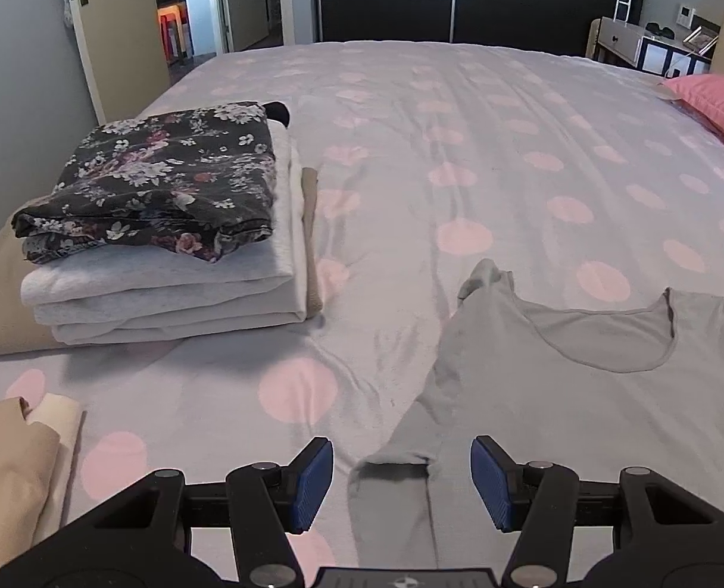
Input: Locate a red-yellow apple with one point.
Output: Red-yellow apple not found
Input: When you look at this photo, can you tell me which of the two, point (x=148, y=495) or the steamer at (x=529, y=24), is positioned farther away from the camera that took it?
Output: Steamer not visible
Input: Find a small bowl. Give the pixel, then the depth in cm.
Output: No small bowl in this image
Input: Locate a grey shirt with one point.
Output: (x=610, y=407)
